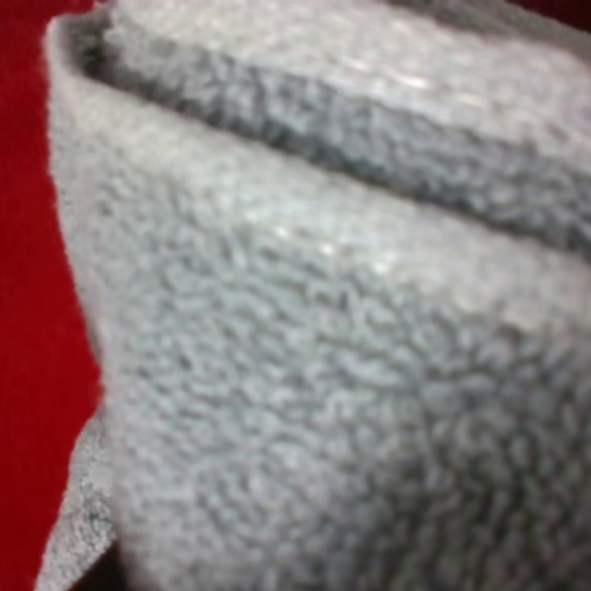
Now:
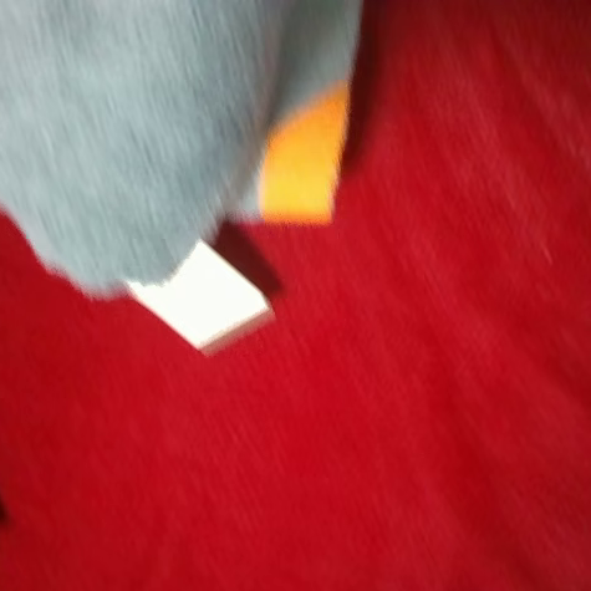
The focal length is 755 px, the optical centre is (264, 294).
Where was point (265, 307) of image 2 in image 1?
out of view
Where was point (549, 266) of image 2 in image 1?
out of view
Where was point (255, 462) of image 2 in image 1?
out of view
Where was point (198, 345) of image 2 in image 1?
out of view
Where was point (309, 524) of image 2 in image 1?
out of view
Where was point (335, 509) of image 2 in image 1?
out of view
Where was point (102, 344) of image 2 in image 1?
out of view
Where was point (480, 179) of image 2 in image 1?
out of view
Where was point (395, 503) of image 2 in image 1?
out of view
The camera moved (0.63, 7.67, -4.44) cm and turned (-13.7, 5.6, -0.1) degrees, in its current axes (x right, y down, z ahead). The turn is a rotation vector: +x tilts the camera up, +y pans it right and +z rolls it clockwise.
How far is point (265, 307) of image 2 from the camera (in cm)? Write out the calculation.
In image 1: out of view, so can't triangulate
Estimated depth ≈ 28.8 cm
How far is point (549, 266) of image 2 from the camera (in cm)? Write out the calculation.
In image 1: out of view, so can't triangulate
Estimated depth ≈ 26.7 cm
